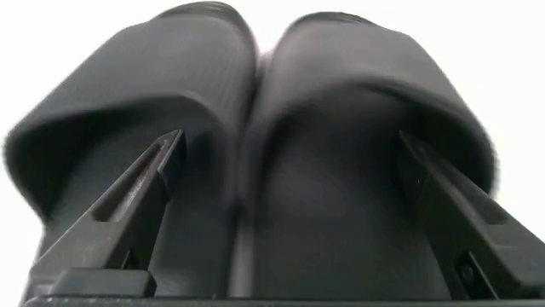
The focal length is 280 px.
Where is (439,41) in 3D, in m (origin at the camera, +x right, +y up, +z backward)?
(0.126, 0.083, -0.205)

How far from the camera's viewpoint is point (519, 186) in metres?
0.157

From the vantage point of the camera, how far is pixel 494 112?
0.177 metres

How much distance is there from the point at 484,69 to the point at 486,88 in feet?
0.055

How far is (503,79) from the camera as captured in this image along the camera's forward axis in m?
0.190

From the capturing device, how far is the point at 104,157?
120mm

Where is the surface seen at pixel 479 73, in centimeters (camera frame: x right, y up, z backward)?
(14.6, 5.5, -19.2)

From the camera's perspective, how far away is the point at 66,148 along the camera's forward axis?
0.114 metres

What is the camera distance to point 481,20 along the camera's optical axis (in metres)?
0.211

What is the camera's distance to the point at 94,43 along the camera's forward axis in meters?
0.198

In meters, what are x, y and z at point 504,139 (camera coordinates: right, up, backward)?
(0.142, 0.008, -0.168)

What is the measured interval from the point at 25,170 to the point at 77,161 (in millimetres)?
17

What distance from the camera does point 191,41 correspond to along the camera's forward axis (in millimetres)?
132

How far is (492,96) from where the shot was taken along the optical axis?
0.183 metres
